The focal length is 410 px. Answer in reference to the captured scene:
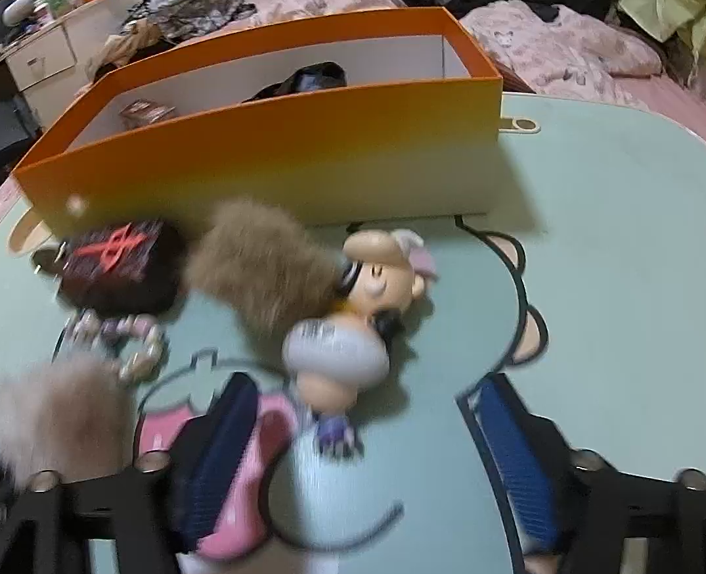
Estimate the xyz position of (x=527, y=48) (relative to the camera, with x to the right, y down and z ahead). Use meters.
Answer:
(0.311, -0.426, 0.586)

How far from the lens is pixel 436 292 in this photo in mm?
153

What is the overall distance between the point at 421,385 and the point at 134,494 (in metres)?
0.093

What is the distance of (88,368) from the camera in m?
0.114

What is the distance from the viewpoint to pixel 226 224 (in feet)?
0.380

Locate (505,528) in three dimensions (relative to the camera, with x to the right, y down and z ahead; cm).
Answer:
(4.3, 6.9, 9.5)

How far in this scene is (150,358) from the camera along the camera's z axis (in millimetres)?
141

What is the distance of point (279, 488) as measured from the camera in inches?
4.41

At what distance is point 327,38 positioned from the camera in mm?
219

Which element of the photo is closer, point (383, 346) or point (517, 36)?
point (383, 346)

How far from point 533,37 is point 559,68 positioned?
0.146 m

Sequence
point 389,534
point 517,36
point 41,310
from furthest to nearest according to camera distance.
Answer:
point 517,36 → point 41,310 → point 389,534

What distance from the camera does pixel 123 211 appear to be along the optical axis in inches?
6.64

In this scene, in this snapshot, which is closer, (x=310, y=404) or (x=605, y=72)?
(x=310, y=404)

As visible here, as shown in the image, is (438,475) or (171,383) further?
(171,383)

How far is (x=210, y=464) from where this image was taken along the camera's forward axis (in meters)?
0.079

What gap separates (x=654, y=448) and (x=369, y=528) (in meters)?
0.096

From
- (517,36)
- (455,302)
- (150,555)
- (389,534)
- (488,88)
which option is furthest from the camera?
(517,36)

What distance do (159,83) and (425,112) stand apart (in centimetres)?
20.6

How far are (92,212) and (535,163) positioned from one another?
23.3cm

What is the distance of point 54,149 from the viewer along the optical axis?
18.0 cm

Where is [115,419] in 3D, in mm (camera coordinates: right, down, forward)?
(-86, 48, 123)

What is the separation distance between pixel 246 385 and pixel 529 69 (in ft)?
2.208
